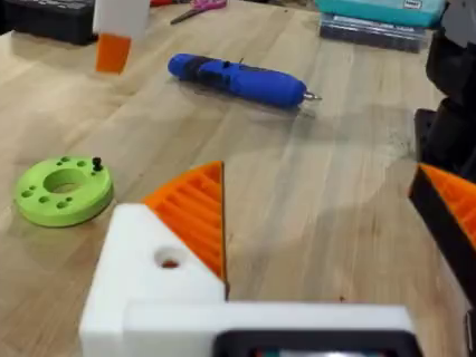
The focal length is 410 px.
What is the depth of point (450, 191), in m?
0.179
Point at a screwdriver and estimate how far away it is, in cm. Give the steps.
Position in the image: (268, 87)
Edge pixels: (168, 62), (319, 99)
Span in pixels = sqrt((319 - 168)^2 + (99 - 62)^2) = 155 px
Real span: about 22.7 cm
Depth = focal length * real span / span in pixels = 410 * 22.7 / 155 = 60.0 cm
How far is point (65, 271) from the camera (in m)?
0.336
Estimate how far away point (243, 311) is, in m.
0.104
